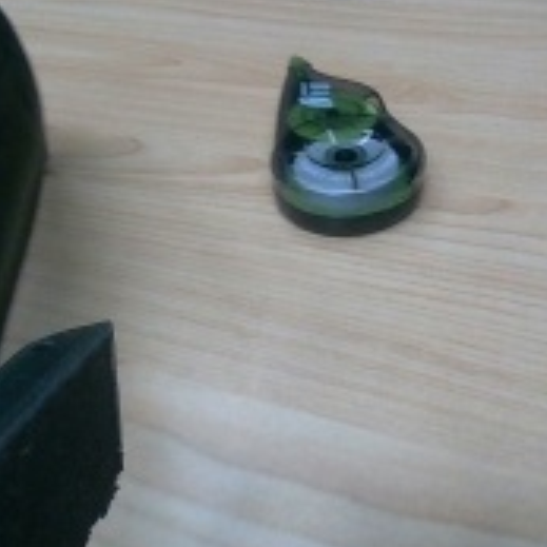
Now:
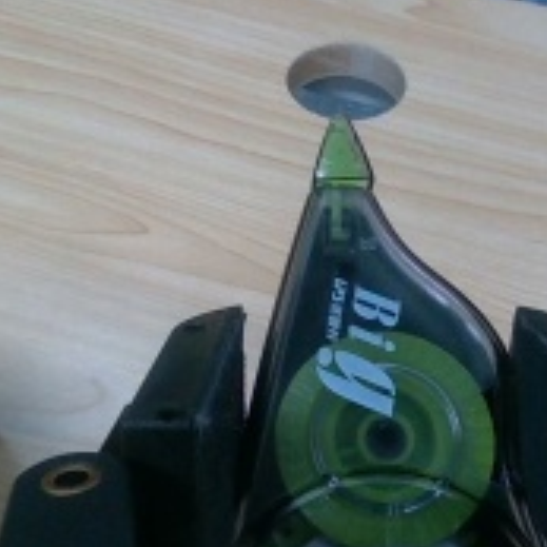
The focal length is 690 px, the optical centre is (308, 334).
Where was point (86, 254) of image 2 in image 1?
[132, 77]
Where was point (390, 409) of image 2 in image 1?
moved
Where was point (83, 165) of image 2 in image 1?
[132, 34]
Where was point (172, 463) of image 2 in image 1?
on the gripper
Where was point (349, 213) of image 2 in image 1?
moved
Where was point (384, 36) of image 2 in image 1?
out of view
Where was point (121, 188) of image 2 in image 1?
[161, 43]
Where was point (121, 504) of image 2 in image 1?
on the gripper
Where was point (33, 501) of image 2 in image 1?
on the gripper
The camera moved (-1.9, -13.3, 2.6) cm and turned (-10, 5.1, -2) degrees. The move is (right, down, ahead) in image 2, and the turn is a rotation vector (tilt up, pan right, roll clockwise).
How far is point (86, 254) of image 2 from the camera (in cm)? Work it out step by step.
Match in image 1: (132, 77)
Lens distortion: small
With the camera's turn undone = (132, 77) rotated by (10, -5.1, 2) degrees = (58, -89)
Disparity in y = -89 − 254 = -343 px
Pixels from centre = -89 − 334 = -423 px
Depth = (focal length × move down − pixels from centre × move ahead) ÷ disparity = (690 × (-13.3) − (-423) × 2.6) ÷ (-343) = (-9177 − (-1099.8)) ÷ (-343) = -8077.2 ÷ (-343) = 23.5 cm
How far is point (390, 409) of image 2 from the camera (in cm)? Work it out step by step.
Match in image 1: it moved, so can't triangulate
Depth ≈ 8.2 cm
